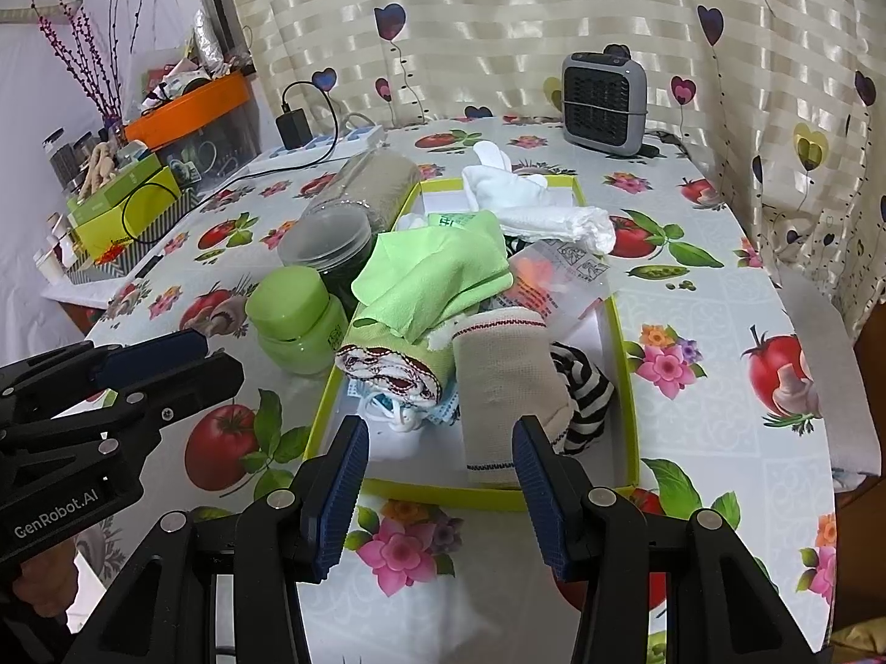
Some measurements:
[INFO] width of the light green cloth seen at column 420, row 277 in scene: 7.8 centimeters
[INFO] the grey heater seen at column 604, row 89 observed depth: 35.6 centimeters
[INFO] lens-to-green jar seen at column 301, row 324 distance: 20.7 centimeters
